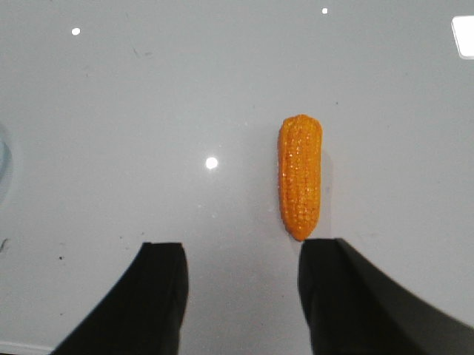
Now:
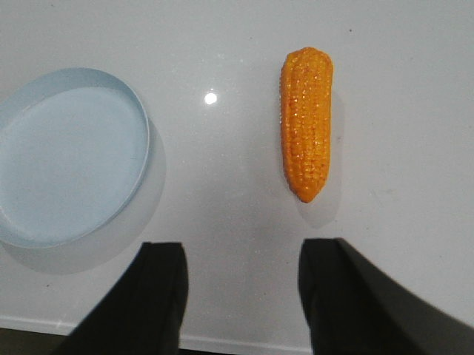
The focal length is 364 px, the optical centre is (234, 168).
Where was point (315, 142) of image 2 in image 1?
[307, 189]
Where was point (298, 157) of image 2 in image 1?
[293, 201]
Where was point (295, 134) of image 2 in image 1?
[290, 182]
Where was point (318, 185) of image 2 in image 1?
[310, 226]
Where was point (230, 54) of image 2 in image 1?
[236, 118]
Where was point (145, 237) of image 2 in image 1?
hidden
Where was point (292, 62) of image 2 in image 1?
[288, 125]
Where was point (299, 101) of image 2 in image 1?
[294, 156]
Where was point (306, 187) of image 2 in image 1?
[299, 227]
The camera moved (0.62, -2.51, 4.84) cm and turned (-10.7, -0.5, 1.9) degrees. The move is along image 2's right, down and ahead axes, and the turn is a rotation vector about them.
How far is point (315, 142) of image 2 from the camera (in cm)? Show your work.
In image 1: (307, 189)
Lens distortion: small
With the camera's turn undone = (307, 189) rotated by (10.7, 0.5, -1.9) degrees = (310, 118)
Parallax in y = 118 - 142 = -24 px
Pixels from centre = 118 - 168 = -50 px
Depth = (focal length · move down - pixels from centre · move ahead) / parallax = (364 · (-2.51) - (-50) · 4.84) / (-24) = (-913.64 - (-242)) / (-24) = -671.64 / (-24) = 28.0 cm
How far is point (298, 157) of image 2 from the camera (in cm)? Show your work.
In image 1: (293, 201)
Lens distortion: small
With the camera's turn undone = (293, 201) rotated by (10.7, 0.5, -1.9) degrees = (296, 131)
Parallax in y = 131 - 157 = -26 px
Pixels from centre = 131 - 168 = -37 px
Depth = (focal length · move down - pixels from centre · move ahead) / parallax = (364 · (-2.51) - (-37) · 4.84) / (-26) = (-913.64 - (-179.08)) / (-26) = -734.56 / (-26) = 28.3 cm
